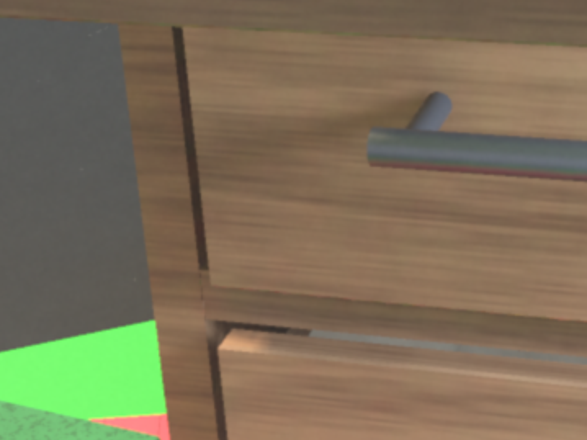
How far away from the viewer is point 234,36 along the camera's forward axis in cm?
58.2

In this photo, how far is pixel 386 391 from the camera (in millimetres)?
620

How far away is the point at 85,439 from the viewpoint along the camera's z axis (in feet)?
2.696

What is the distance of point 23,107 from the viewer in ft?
9.507

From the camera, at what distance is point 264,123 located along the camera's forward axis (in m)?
0.592

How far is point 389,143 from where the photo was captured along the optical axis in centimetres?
54.2

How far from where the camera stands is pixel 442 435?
0.620 metres

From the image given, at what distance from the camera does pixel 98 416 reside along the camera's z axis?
890mm
